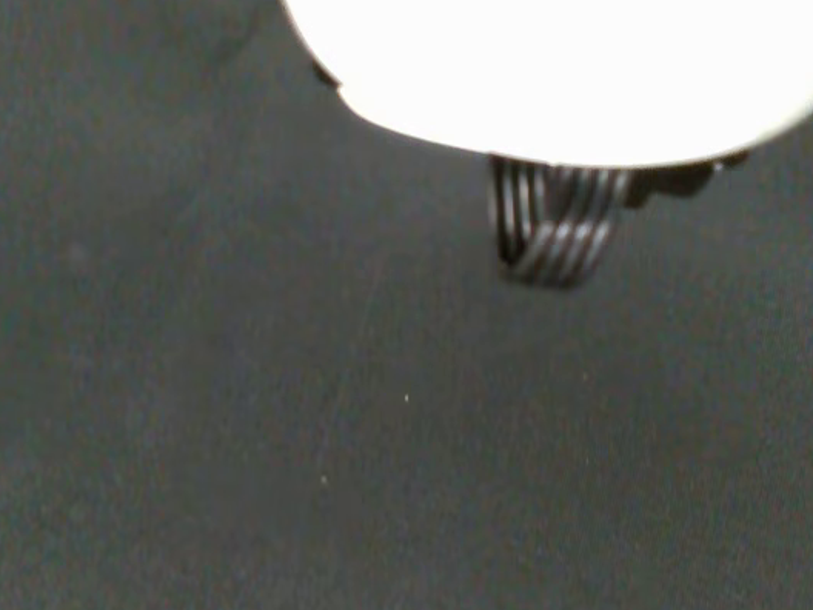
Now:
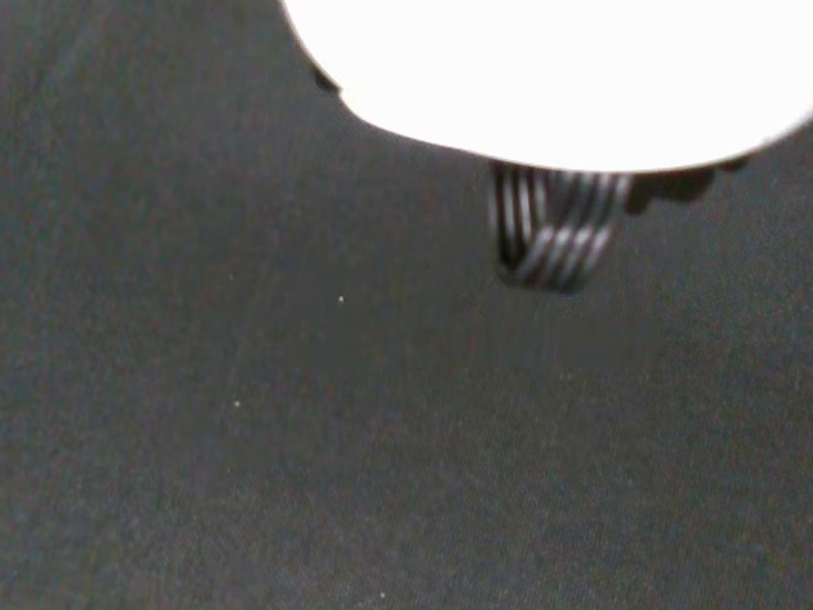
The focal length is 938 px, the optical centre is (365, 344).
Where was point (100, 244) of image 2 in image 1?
[215, 352]
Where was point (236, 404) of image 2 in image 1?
[323, 480]
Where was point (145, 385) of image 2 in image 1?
[250, 464]
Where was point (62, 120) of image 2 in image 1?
[185, 255]
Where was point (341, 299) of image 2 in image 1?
[405, 397]
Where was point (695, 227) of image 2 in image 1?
[683, 344]
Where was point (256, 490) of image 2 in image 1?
[339, 549]
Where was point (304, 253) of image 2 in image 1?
[376, 360]
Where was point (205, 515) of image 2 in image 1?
[299, 568]
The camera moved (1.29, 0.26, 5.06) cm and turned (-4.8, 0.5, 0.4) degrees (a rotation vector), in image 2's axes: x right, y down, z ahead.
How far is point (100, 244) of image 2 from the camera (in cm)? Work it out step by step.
Match in image 1: (215, 352)
Lens distortion: small
With the camera's turn undone = (215, 352) rotated by (4.8, -0.5, -0.4) degrees = (206, 274)
Parallax in x = 206 - 100 = 106 px
Pixels from centre = 206 - 365 = -159 px
Depth = (focal length · move right - pixels from centre · move ahead) / parallax = (938 · 1.29 - (-159) · 5.06) / 106 = (1210.02 - (-804.54)) / 106 = 2014.56 / 106 = 19.0 cm
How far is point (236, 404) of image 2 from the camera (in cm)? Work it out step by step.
Match in image 1: (323, 480)
Lens distortion: small
With the camera's turn undone = (323, 480) rotated by (4.8, -0.5, -0.4) degrees = (316, 401)
Parallax in x = 316 - 236 = 80 px
Pixels from centre = 316 - 365 = -49 px
Depth = (focal length · move right - pixels from centre · move ahead) / parallax = (938 · 1.29 - (-49) · 5.06) / 80 = (1210.02 - (-247.94)) / 80 = 1457.96 / 80 = 18.2 cm
